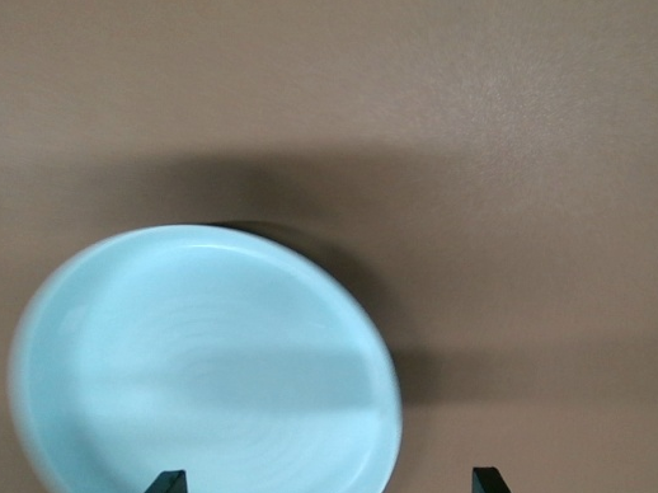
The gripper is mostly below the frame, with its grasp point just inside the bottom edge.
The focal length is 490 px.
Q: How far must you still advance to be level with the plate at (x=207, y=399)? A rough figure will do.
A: 8 centimeters.
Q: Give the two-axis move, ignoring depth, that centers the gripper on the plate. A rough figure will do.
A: 6 centimeters to the left, 0 centimeters up.
